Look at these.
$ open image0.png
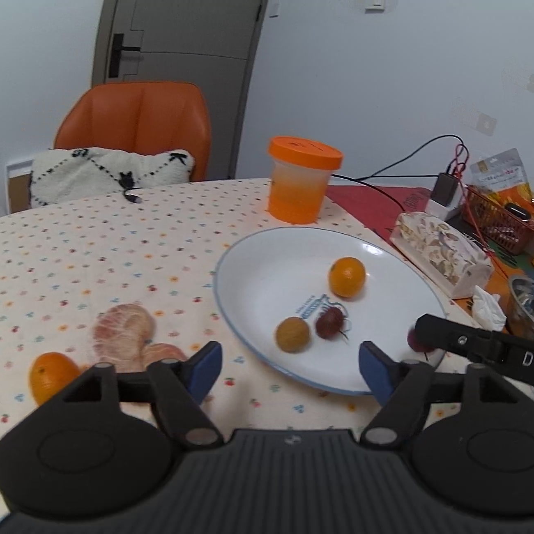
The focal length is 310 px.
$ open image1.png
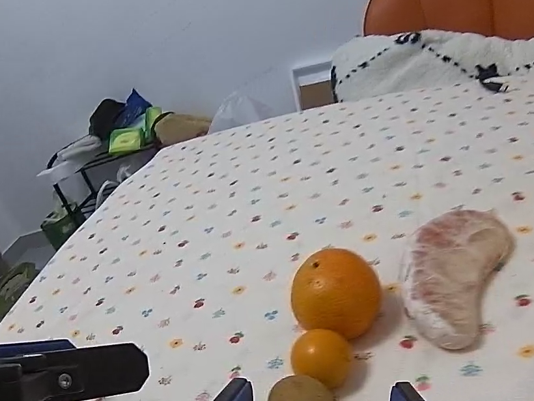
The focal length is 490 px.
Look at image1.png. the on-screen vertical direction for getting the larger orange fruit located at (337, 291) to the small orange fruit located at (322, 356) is down
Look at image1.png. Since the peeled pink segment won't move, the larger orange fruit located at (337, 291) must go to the right in the image to meet it.
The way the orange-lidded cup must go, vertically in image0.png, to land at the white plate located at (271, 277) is down.
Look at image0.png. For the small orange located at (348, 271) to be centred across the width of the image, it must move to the left.
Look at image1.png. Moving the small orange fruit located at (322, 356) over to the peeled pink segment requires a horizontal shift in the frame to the right.
